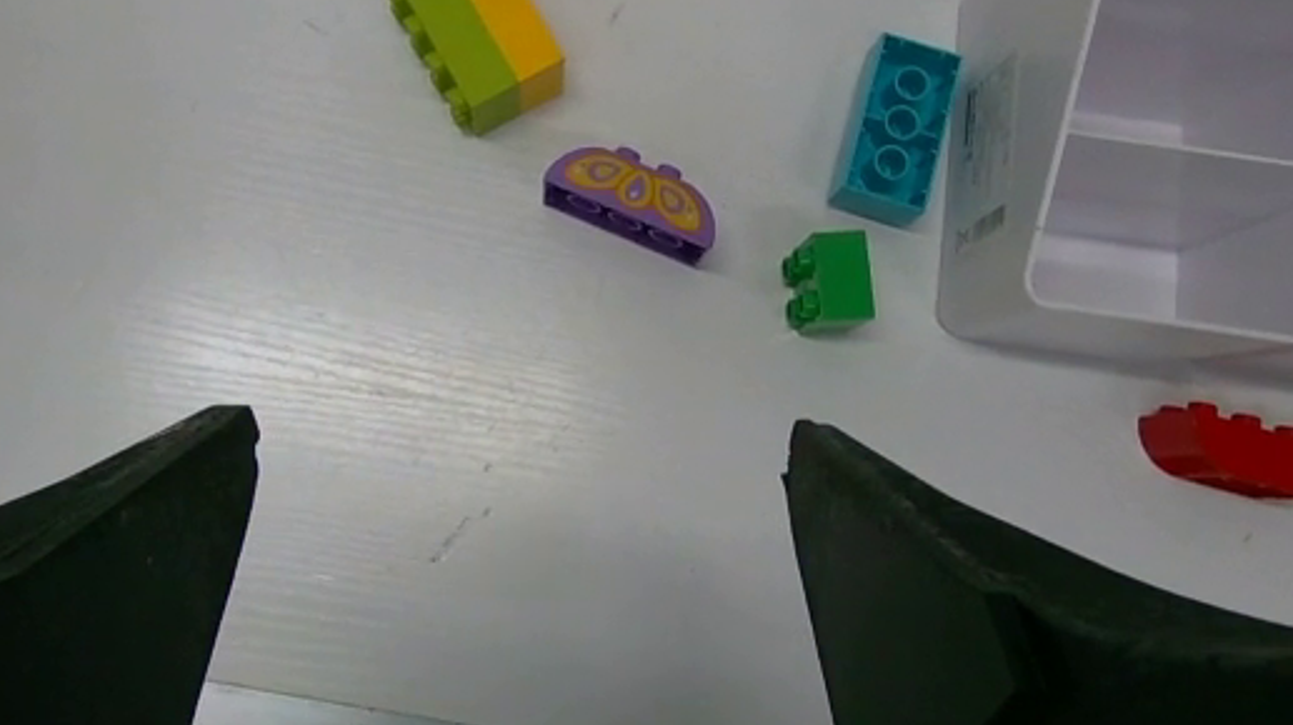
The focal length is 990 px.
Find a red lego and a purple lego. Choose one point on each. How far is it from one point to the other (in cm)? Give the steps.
Red lego: pixel (1219, 451), depth: about 33.2 cm
Purple lego: pixel (608, 188), depth: about 34.2 cm
Gap in the image plane: about 22.7 cm
Depth gap = 34.2 - 33.2 = 1.0 cm
Distance = sqrt(gap in the image plane^2 + depth gap^2) = sqrt(22.7^2 + 1.0^2) = 22.7 cm
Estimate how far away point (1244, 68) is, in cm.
32.8
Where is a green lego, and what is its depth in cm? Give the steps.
Position in the image: (831, 263)
Edge pixels: (820, 232), (833, 329)
Span in the image = sqrt((833 - 820)^2 + (329 - 232)^2) = 98 px
Real span: about 3.4 cm
Distance = focal length * real span / span in the image = 990 * 3.4 / 98 = 34.3 cm
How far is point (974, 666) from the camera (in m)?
0.083
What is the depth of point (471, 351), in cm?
36.4
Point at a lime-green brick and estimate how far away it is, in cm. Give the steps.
Position in the image: (451, 43)
Edge pixels: (423, 56), (481, 22)
Span in the image = sqrt((481 - 423)^2 + (56 - 22)^2) = 67 px
Real span: about 2.4 cm
Distance = focal length * real span / span in the image = 990 * 2.4 / 67 = 35.5 cm
